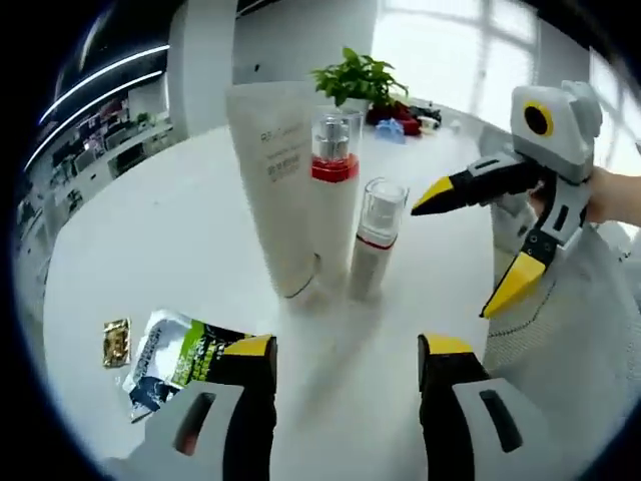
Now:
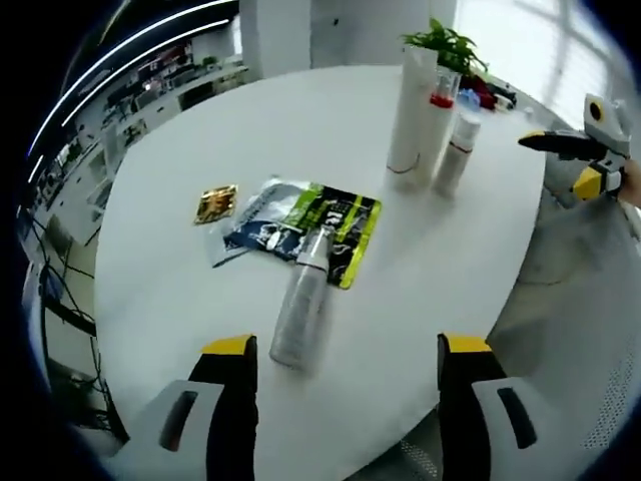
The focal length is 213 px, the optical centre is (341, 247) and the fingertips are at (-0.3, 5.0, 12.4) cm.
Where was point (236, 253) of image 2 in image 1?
[143, 412]
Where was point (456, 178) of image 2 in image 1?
[377, 280]
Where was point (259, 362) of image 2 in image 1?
out of view
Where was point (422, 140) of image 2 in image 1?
[316, 237]
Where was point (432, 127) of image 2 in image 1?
[328, 214]
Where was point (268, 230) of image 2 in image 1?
[162, 390]
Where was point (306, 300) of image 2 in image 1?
out of view
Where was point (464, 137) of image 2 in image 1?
[379, 226]
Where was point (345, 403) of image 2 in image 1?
out of view
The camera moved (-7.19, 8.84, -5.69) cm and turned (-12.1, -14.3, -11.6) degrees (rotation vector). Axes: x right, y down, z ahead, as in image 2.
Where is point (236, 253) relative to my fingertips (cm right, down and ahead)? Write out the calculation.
In image 1: (143, 412)
Lens distortion: too large to triangulate
Depth by eye ≈ 21.0 cm
Right of the camera ≈ -11.3 cm
Down from the camera ≈ 0.6 cm
Offset = (right, down, depth) - fingertips = (-11.3, 0.6, 21.0) - (-0.3, 5.0, 12.4) = (-11.0, -4.4, 8.6) cm
Is that point where the fingertips would close? no
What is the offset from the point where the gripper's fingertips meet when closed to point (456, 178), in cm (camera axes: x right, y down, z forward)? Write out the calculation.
In image 1: (377, 280)
Lens distortion: too large to triangulate
Depth by eye ≈ 23.2 cm
Right of the camera ≈ 14.6 cm
Down from the camera ≈ -8.7 cm
Offset = (right, down, depth) - fingertips = (14.6, -8.7, 23.2) - (-0.3, 5.0, 12.4) = (14.9, -13.7, 10.8) cm
Is that point where the fingertips would close? no
